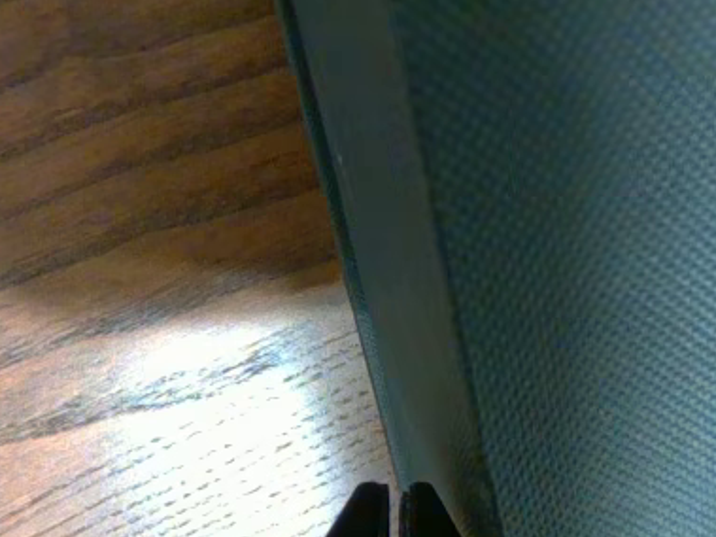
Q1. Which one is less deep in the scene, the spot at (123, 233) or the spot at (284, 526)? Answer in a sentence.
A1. The spot at (123, 233) and the spot at (284, 526) differ in depth, and the closer of them is the spot at (123, 233).

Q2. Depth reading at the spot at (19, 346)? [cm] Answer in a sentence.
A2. The spot at (19, 346) is at a depth of 12.3 centimetres.

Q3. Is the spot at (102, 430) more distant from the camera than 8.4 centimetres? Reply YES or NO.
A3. YES

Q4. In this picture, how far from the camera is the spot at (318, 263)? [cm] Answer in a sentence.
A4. The spot at (318, 263) has a depth from the camera of 12.9 centimetres.

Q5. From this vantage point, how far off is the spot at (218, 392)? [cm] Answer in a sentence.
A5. The z-distance from the camera to the spot at (218, 392) is 13.2 centimetres.

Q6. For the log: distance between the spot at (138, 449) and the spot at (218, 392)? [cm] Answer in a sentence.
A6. The spot at (138, 449) and the spot at (218, 392) sit about 2.1 centimetres from each other.

